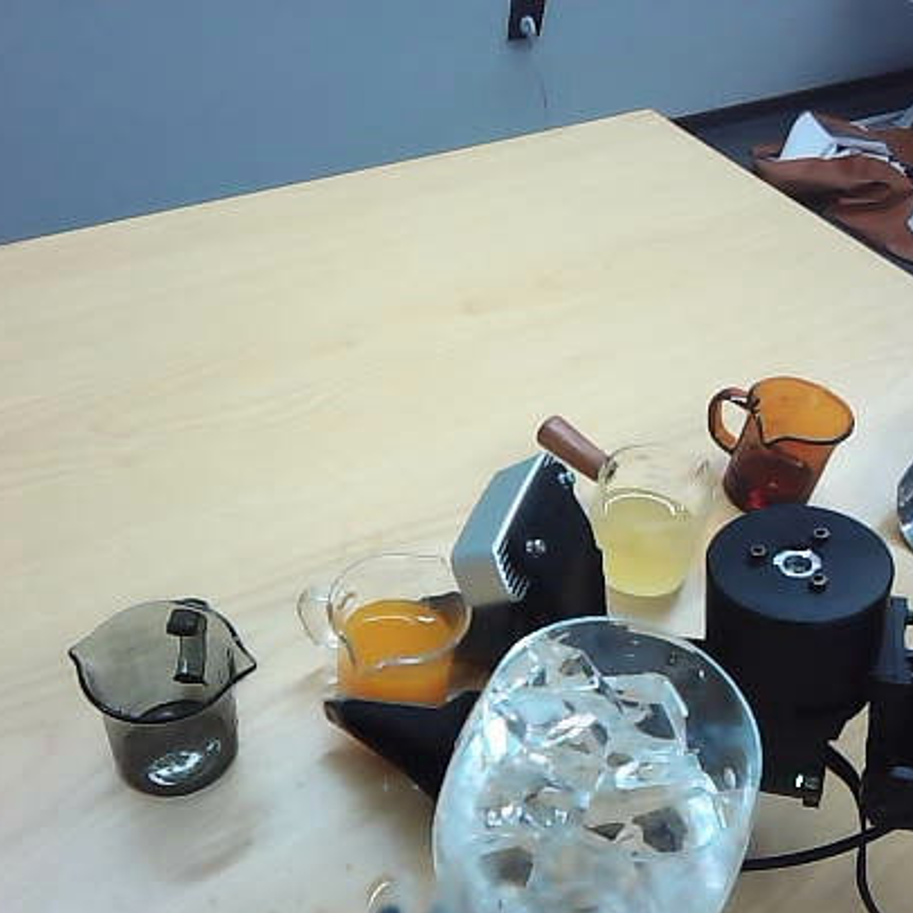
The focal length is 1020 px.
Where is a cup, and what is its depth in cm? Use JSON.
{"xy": [797, 421], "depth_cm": 57.3}
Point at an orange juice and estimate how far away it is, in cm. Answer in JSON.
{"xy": [396, 653], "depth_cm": 42.8}
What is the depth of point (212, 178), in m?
1.997
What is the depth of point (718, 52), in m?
2.694
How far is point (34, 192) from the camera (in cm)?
179.5
